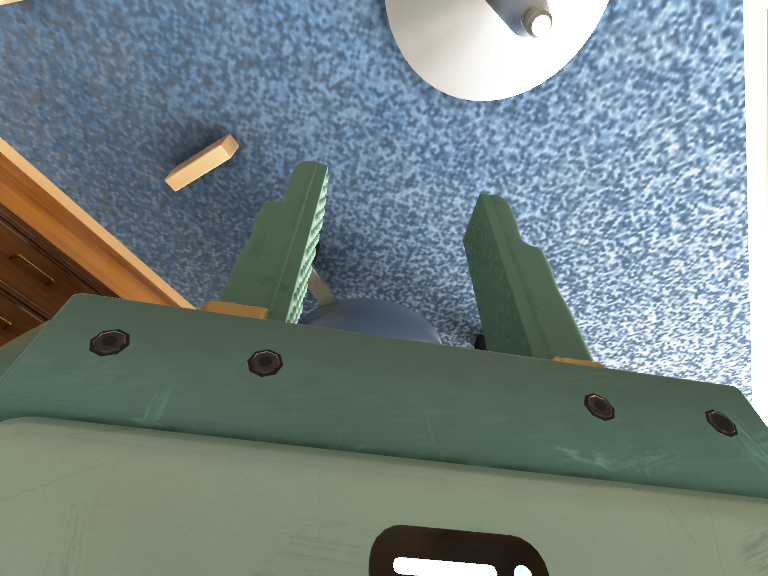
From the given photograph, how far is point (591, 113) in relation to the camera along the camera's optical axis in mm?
265

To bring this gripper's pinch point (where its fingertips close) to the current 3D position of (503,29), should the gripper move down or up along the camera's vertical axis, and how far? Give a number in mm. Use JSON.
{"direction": "up", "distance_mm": 101}

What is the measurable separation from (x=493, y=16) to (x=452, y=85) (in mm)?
38

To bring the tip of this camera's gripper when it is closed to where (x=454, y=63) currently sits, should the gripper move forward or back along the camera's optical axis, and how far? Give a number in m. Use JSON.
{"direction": "forward", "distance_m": 0.082}

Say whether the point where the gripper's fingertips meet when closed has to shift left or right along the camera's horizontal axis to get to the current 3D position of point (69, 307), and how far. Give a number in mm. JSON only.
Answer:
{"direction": "left", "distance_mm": 50}

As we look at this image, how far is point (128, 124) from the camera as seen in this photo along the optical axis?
0.912 feet

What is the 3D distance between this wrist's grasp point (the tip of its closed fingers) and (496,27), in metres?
0.13

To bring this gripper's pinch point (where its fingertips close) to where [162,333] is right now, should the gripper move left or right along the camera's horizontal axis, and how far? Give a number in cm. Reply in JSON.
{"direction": "left", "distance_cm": 3.7}

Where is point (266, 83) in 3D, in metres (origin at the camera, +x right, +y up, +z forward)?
(-0.071, 0.124, 0.259)

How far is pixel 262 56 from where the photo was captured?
0.25 meters

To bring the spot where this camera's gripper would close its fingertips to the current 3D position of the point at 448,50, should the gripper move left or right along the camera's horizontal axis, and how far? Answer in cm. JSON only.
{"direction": "right", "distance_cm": 2.9}

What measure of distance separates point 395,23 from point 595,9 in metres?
0.10

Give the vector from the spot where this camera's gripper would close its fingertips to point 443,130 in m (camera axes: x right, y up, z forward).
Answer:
(0.033, 0.072, 0.125)

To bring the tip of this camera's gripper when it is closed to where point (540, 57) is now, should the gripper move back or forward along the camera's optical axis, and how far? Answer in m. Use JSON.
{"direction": "forward", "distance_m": 0.074}

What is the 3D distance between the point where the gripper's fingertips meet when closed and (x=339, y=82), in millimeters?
147

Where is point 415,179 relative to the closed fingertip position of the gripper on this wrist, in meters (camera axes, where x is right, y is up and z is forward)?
(0.016, 0.046, 0.147)

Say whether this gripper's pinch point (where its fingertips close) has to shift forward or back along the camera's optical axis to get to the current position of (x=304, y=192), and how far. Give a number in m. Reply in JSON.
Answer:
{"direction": "back", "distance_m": 0.027}

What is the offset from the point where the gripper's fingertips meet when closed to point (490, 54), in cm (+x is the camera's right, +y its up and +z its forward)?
(5.1, 9.3, 7.6)

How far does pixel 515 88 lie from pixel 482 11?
0.04 m

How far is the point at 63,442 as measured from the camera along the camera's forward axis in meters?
0.05
